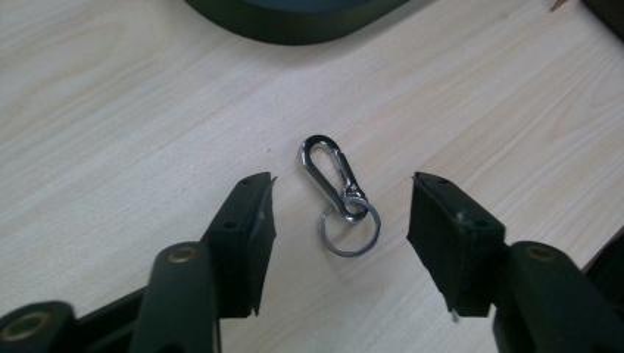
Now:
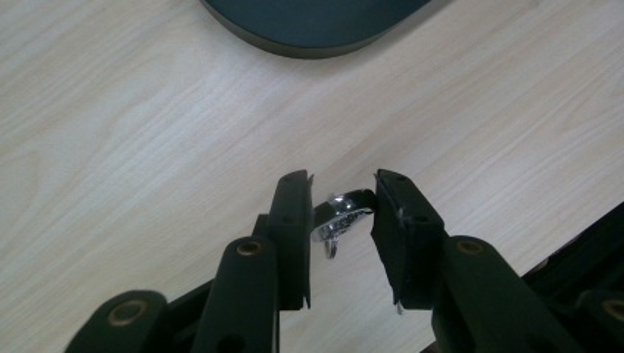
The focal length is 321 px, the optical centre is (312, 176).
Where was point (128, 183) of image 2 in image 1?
[38, 172]
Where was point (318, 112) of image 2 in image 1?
[290, 101]
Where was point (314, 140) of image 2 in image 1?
[285, 132]
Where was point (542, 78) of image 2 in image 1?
[523, 84]
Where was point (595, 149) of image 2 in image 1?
[589, 159]
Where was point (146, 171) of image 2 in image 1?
[66, 157]
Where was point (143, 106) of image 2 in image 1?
[77, 79]
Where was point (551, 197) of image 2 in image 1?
[555, 211]
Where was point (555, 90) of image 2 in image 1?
[537, 96]
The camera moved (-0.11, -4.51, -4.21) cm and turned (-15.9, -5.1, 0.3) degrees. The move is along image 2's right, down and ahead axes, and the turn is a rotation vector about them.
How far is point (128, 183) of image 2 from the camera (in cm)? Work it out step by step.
Match in image 1: (38, 172)
Lens distortion: small
Corrected for the turn = (38, 172) rotated by (15.9, 5.1, -0.3) degrees = (74, 85)
Disparity in y = 85 - 183 = -98 px
Pixels from centre = 85 - 176 = -91 px
Depth = (focal length * move down - pixels from centre * move ahead) / disparity = (321 * (-4.51) - (-91) * (-4.21)) / (-98) = (-1447.71 - 383.11) / (-98) = -1830.82 / (-98) = 18.7 cm
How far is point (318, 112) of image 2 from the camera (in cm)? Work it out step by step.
Match in image 1: (290, 101)
Lens distortion: small
Corrected for the turn = (290, 101) rotated by (15.9, 5.1, -0.3) degrees = (317, -2)
Disparity in y = -2 - 112 = -114 px
Pixels from centre = -2 - 176 = -178 px
Depth = (focal length * move down - pixels from centre * move ahead) / disparity = (321 * (-4.51) - (-178) * (-4.21)) / (-114) = (-1447.71 - 749.38) / (-114) = -2197.09 / (-114) = 19.3 cm
